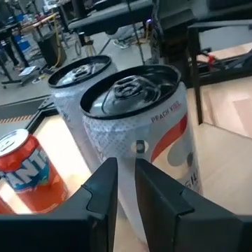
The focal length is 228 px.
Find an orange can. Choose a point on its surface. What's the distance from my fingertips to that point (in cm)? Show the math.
Where the fingertips would meet: pixel (126, 167), depth ≈ 11.0 cm
Orange can: pixel (22, 168), depth ≈ 28.3 cm
Ahead = object depth − fingertip depth = 28.3 − 11.0 = 17.3 cm
Right of the fingertips ≈ -11.4 cm
Down from the fingertips ≈ 3.1 cm
Total distance = √(ahead² + right² + down²) = √(17.3² + (-11.4)² + 3.1²) = 20.9 cm
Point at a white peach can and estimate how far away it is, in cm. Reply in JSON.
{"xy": [142, 140], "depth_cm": 10.7}
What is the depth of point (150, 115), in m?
0.103
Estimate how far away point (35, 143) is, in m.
0.299
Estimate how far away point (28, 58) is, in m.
4.582
